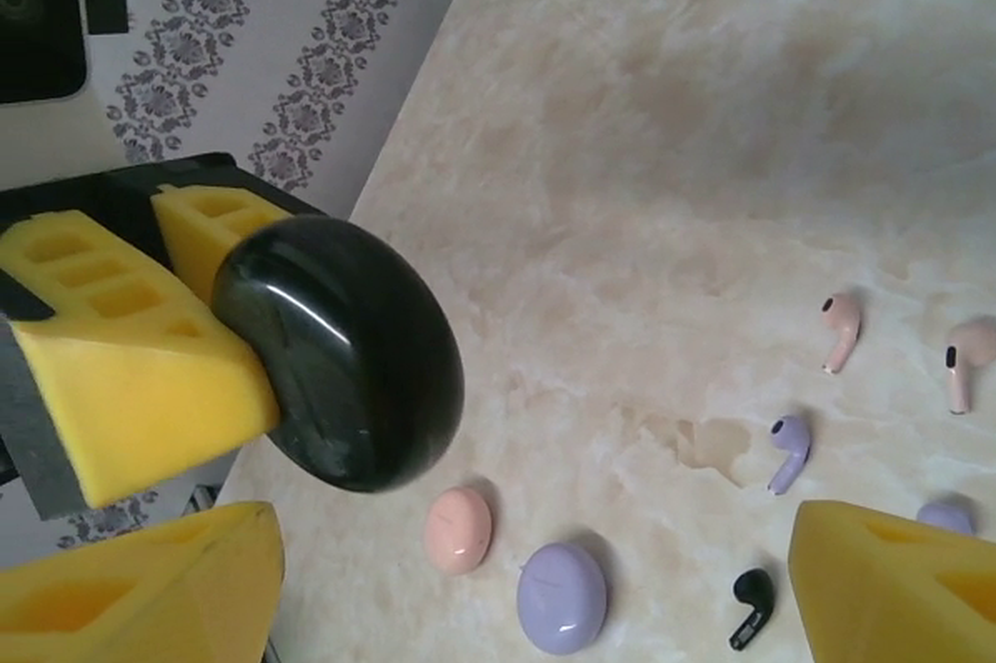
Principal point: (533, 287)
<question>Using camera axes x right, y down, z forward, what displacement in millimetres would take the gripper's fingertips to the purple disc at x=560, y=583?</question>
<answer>(12, 103, 212)</answer>
